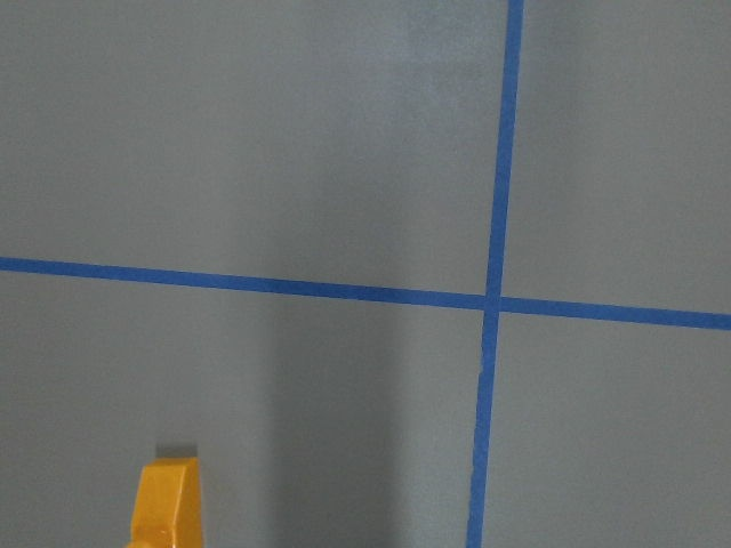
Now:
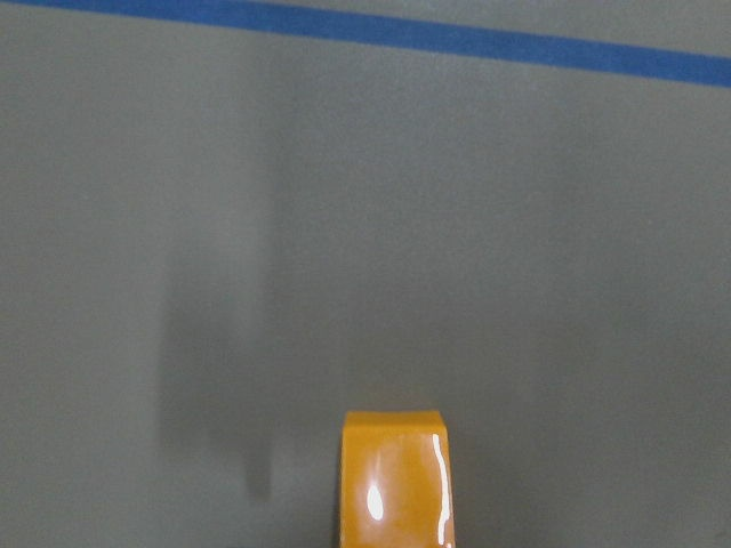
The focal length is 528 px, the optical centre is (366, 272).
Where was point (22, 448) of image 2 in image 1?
[16, 476]
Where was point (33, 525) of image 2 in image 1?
[22, 512]
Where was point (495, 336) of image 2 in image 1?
[221, 420]
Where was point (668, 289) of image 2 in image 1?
[299, 395]
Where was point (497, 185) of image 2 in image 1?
[218, 348]
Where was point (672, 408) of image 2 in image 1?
[304, 453]
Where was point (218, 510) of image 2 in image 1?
[101, 505]
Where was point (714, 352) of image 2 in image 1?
[322, 425]
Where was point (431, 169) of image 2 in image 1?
[188, 341]
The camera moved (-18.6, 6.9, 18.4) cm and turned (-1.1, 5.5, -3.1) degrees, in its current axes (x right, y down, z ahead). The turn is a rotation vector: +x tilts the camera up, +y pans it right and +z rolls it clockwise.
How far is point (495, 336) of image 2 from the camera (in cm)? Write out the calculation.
Same point in image 1: (221, 420)
Lens distortion: small
Corrected for the turn = (221, 420) rotated by (1.1, -5.5, 3.1) degrees = (158, 404)
Disparity in x = 158 - 495 = -337 px
Pixels from centre = 158 - 366 = -208 px
Depth = (focal length * move right - pixels from centre * move ahead) / disparity = (528 * (-18.6) - (-208) * 18.4) / (-337) = (-9820.8 - (-3827.2)) / (-337) = -5993.6 / (-337) = 17.8 cm
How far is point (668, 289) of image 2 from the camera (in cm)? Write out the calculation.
Same point in image 1: (299, 395)
Lens distortion: small
Corrected for the turn = (299, 395) rotated by (1.1, -5.5, 3.1) degrees = (241, 381)
Disparity in x = 241 - 668 = -427 px
Pixels from centre = 241 - 366 = -125 px
Depth = (focal length * move right - pixels from centre * move ahead) / disparity = (528 * (-18.6) - (-125) * 18.4) / (-427) = (-9820.8 - (-2300)) / (-427) = -7520.8 / (-427) = 17.6 cm
